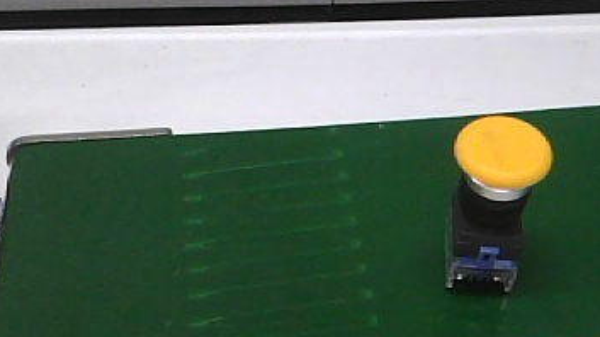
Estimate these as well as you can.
<question>Can you tell how far the yellow button at pixel x=502, y=150 is from the camera?
1) 31.6 inches
2) 13.0 inches
3) 8.3 inches
4) 20.3 inches</question>
<answer>2</answer>
<question>How wide must the gripper open to fit around the yellow button at pixel x=502, y=150?
1) 1.5 inches
2) 2.5 inches
3) 4.1 inches</question>
<answer>1</answer>
